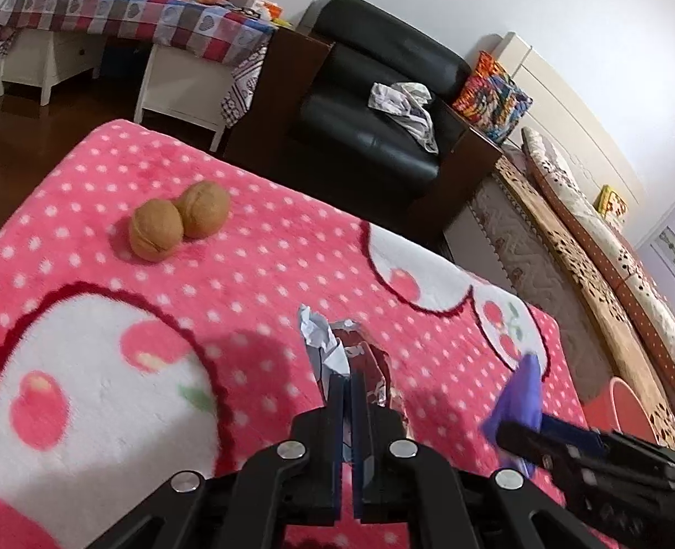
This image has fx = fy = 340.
(1) How far into the scene is point (435, 273), counting from the camera (cm)? Leave out the unit.
Solution: 29.9
(2) How far into the scene is point (240, 407), counting from the camera (cm)? Leave out the unit.
Solution: 14.4
(3) How far into the scene is point (474, 145), counting from the camera (cm)? Leave out the unit.
Solution: 109.0
(4) How far into the scene is point (205, 414), counting from the camera (cm)? Leave out the unit.
Solution: 13.4
(5) How far into the scene is point (361, 229), counting from the camera (cm)? Leave out the unit.
Solution: 27.7
(6) How far into the scene is point (391, 79), counting from the camera (cm)? Leave out the unit.
Solution: 128.7
(7) I'd like the distance from the camera to point (462, 195). Measure in cm. Leave out the unit.
Solution: 123.4
